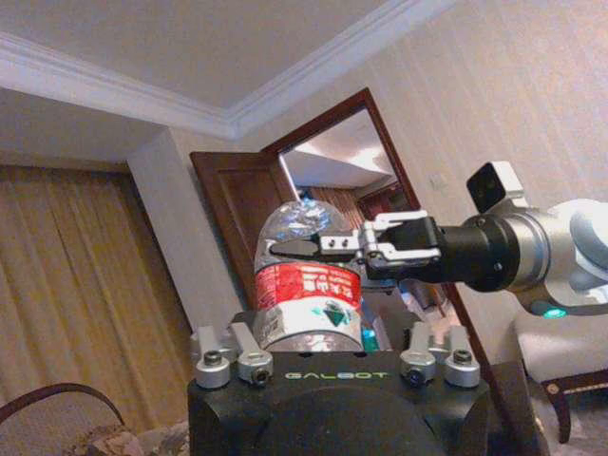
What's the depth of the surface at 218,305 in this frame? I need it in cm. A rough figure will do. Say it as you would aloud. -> two hundred twenty-four centimetres
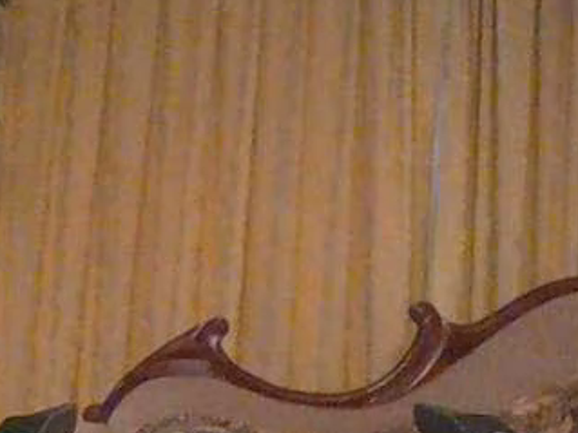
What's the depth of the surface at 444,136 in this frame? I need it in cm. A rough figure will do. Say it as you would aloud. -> two hundred fifty-four centimetres
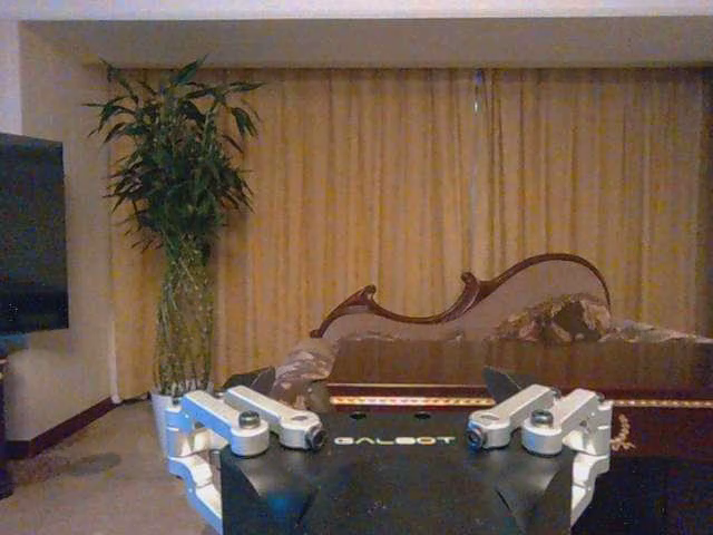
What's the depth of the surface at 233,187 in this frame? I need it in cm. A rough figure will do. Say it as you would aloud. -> two hundred sixty-three centimetres
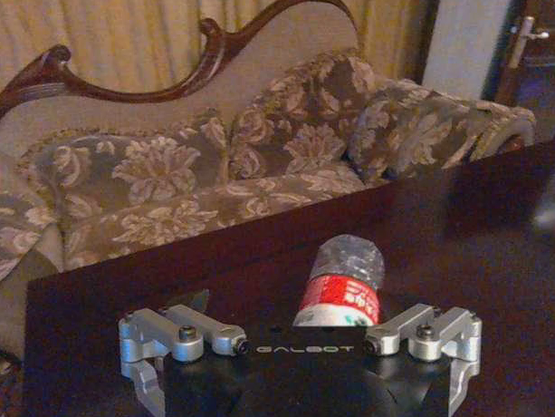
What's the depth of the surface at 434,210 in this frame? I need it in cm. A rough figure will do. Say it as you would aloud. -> fifty centimetres
